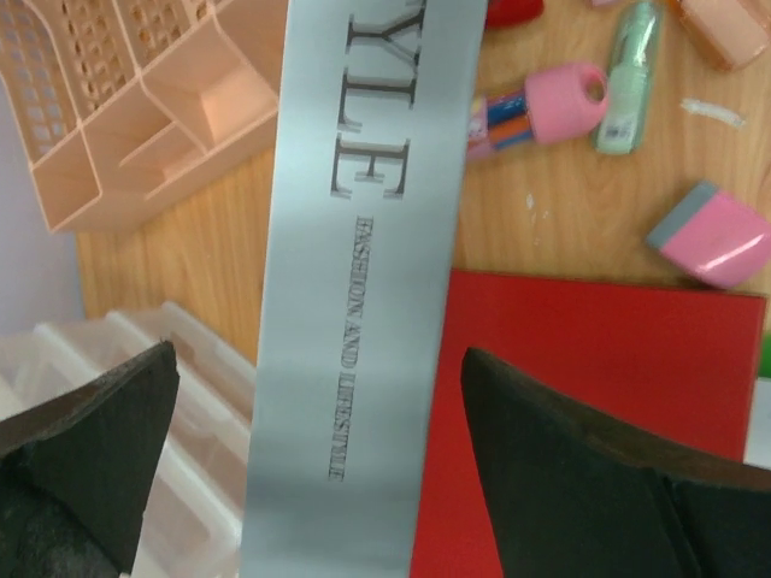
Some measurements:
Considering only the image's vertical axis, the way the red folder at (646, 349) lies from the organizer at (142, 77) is down.
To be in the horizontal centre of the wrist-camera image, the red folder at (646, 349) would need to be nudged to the left.
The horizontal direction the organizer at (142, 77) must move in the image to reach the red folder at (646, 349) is right.
